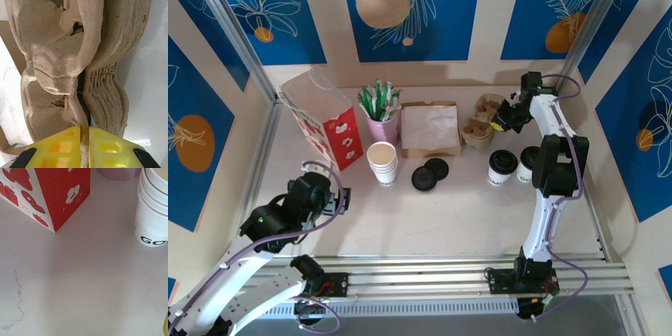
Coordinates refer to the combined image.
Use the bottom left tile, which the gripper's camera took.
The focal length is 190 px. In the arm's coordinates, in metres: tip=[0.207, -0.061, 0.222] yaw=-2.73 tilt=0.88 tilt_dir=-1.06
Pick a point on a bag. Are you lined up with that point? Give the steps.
Bag: pixel (39, 176)
Going straight down, the gripper lands at: (84, 330)
Error right in the picture: about -0.039 m
Error up in the picture: about 0.169 m
Picture right, in the arm's axes = (cos(yaw), sin(yaw)) = (cos(-2.73), sin(-2.73)) = (-0.916, -0.400)
Picture up, in the arm's axes = (-sin(yaw), cos(yaw)) = (0.400, -0.916)
Move = error right * picture right + error up * picture up = -0.039 * (-0.916, -0.400) + 0.169 * (0.400, -0.916) = (0.103, -0.139) m
New position = tip + move = (0.207, -0.061) + (0.103, -0.139) = (0.310, -0.200) m
Distance to move = sqrt(0.103^2 + (-0.139)^2) = 0.173 m
Lined up (within 0.02 m)? 0.173 >= 0.02, so no
